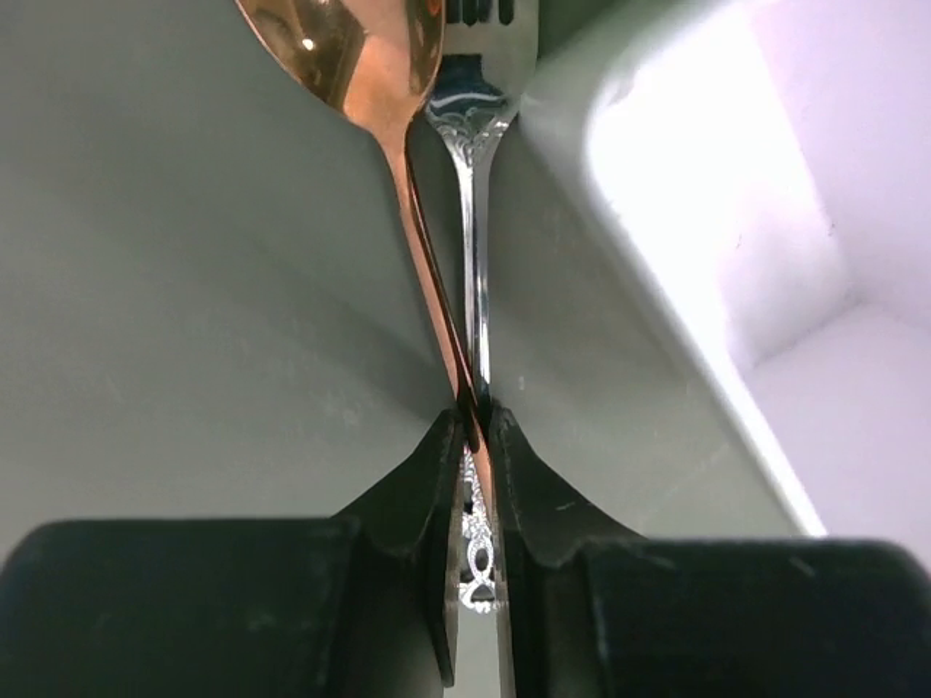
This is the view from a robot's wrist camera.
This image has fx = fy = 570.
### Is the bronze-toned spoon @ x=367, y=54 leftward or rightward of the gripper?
left

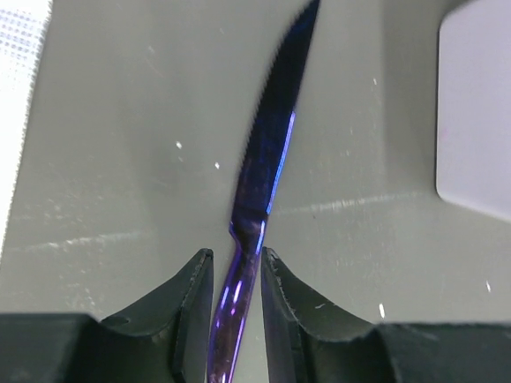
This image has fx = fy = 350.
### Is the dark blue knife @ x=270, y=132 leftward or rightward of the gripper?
right

